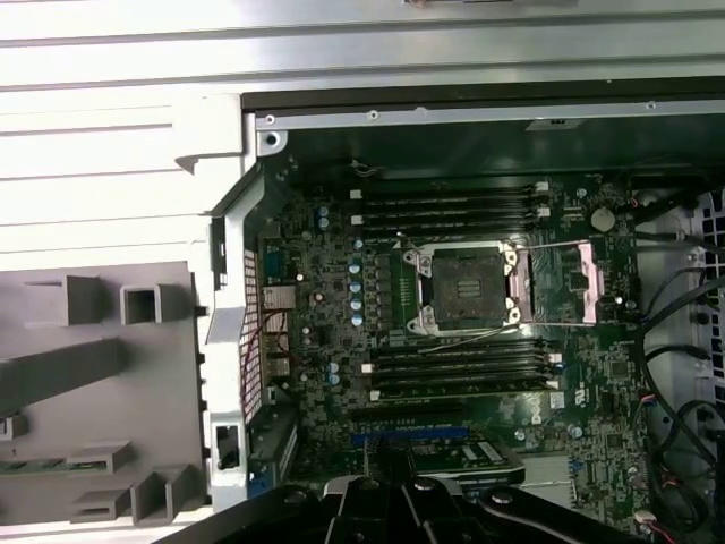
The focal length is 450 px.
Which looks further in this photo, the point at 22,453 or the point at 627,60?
the point at 627,60

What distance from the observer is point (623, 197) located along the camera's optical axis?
36.8 centimetres

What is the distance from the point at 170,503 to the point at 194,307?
0.150 metres

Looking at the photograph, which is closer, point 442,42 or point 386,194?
point 386,194

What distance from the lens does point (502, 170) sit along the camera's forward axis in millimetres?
355

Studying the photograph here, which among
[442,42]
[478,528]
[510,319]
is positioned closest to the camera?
[478,528]

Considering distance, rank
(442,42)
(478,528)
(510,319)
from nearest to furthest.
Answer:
1. (478,528)
2. (510,319)
3. (442,42)

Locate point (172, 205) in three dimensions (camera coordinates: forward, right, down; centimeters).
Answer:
(38.0, -16.0, -6.2)

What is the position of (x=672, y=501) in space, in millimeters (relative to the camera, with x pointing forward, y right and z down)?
(358, 251, 180)

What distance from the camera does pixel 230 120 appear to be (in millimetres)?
213

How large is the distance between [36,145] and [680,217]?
0.559 metres

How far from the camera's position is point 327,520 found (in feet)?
0.325

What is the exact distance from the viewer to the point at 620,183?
36.9 centimetres

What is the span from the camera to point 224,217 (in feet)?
0.748

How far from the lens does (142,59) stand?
0.383m

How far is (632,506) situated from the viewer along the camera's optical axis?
0.362 metres

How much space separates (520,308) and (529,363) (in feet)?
0.146

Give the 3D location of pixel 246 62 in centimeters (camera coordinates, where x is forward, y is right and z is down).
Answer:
(38.5, -9.9, -18.6)

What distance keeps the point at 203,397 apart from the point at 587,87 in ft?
1.144

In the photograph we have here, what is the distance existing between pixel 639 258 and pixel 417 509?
1.214 ft

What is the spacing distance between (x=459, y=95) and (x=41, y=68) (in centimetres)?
37.4

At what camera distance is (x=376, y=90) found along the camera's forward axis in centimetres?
21.5

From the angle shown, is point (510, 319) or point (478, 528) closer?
point (478, 528)
